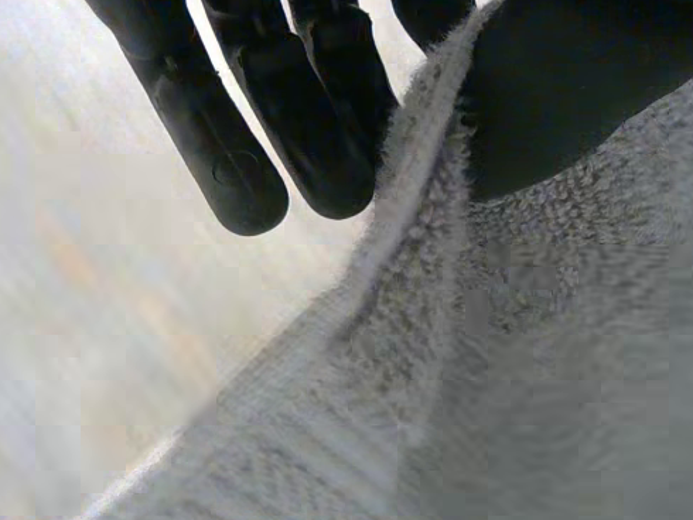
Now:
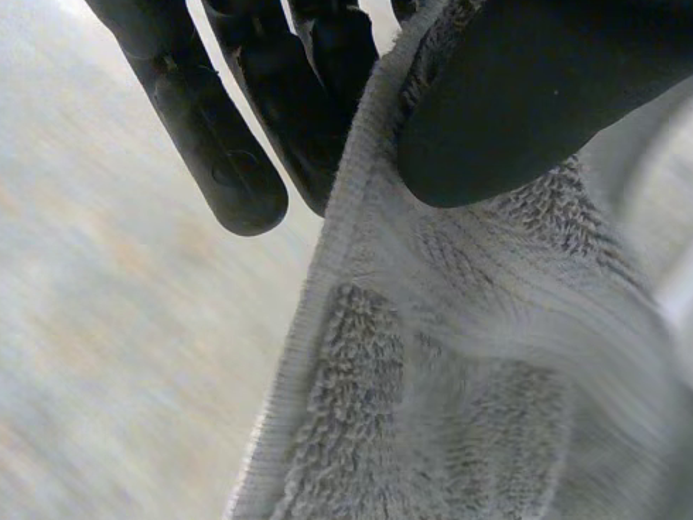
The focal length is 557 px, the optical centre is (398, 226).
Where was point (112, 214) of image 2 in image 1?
[186, 319]
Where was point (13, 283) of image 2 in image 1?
[81, 379]
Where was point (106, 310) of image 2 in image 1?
[164, 420]
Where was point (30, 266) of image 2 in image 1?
[100, 363]
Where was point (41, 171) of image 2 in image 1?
[129, 269]
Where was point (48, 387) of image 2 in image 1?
[93, 496]
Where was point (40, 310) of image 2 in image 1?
[101, 411]
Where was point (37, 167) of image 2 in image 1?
[126, 264]
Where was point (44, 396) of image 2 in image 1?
[87, 505]
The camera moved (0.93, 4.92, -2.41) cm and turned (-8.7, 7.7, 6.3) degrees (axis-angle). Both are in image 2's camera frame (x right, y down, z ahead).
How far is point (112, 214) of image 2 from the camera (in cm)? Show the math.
Match in image 1: (186, 319)
Lens distortion: small
Without the rotation = (186, 319) rotated by (8.7, -7.7, -6.3) degrees = (107, 265)
Disparity in y = 265 - 214 = 51 px
Pixels from centre = 265 - 226 = 39 px
Depth = (focal length * move down - pixels from centre * move ahead) / disparity = (557 * 4.92 - 39 * (-2.41)) / 51 = (2740.44 - (-93.99)) / 51 = 2834.43 / 51 = 55.6 cm
